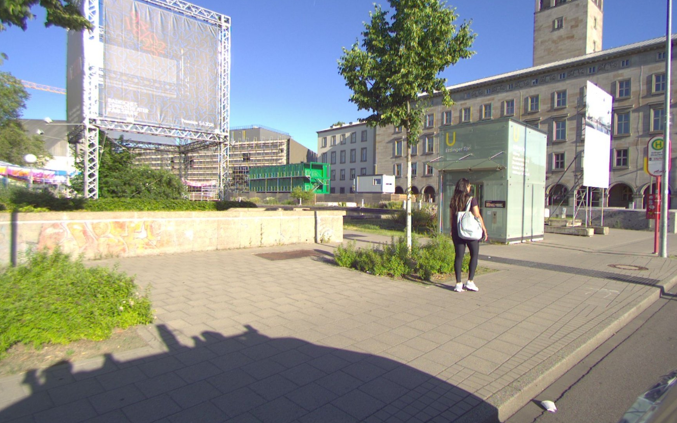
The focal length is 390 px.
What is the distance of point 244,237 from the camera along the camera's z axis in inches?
392

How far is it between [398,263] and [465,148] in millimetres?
8715

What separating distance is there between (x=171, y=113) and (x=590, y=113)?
59.2ft

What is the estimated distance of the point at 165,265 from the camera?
7168mm

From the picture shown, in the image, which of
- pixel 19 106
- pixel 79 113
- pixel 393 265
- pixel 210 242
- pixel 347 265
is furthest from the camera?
pixel 19 106

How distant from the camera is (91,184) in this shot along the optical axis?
1332 centimetres

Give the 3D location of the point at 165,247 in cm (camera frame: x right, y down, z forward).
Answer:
(-387, 78, 867)

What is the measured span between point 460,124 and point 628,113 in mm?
46038

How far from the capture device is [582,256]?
1021 centimetres

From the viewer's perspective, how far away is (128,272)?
21.5 feet

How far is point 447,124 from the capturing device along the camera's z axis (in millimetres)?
15010

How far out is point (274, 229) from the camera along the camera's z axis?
10555 millimetres

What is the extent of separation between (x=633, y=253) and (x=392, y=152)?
6540 centimetres

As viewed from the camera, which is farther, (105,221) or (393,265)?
(105,221)

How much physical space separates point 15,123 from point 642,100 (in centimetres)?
8806

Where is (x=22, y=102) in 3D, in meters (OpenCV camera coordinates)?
(-52.36, -17.43, 64.10)

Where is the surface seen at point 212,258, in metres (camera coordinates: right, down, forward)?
(-2.63, 0.95, 8.12)

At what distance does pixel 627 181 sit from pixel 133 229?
59403 millimetres

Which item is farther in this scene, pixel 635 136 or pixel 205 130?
pixel 635 136

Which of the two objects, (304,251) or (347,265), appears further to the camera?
(304,251)

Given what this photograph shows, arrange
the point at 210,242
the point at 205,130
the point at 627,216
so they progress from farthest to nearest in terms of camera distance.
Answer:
1. the point at 627,216
2. the point at 205,130
3. the point at 210,242

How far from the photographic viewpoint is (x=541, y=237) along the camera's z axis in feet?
49.7

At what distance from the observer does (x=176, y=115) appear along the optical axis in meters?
15.1
